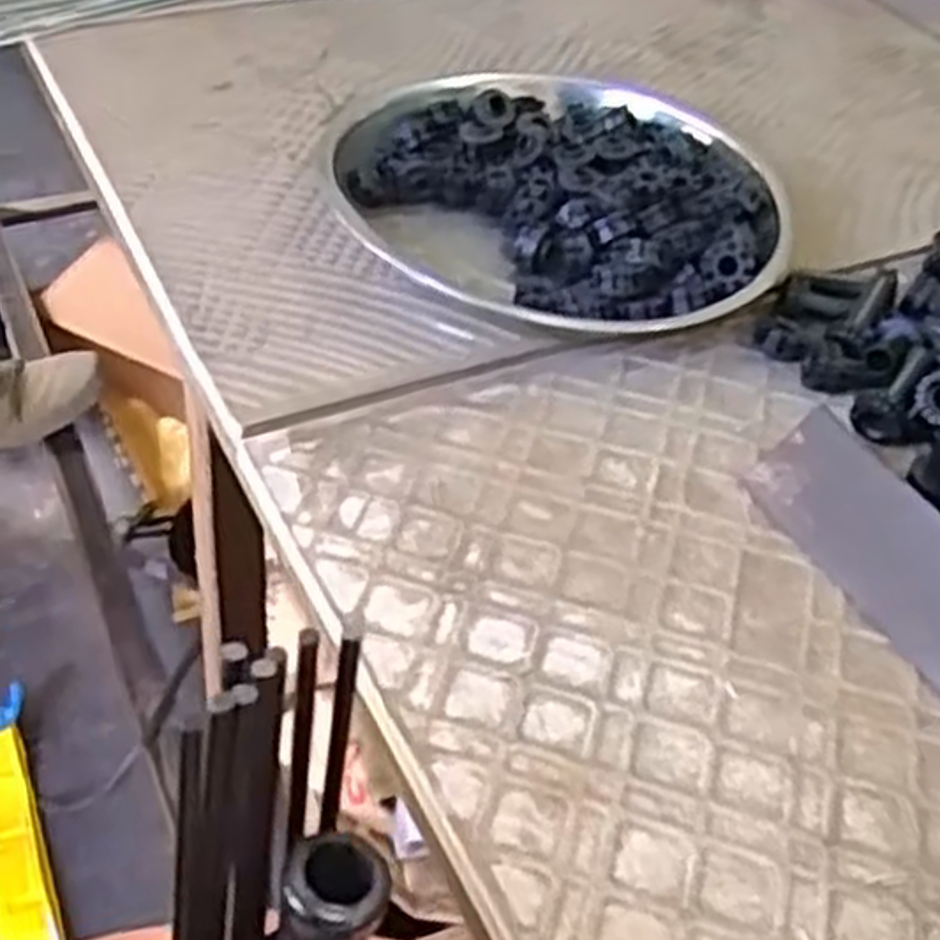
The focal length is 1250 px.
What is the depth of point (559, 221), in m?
0.498
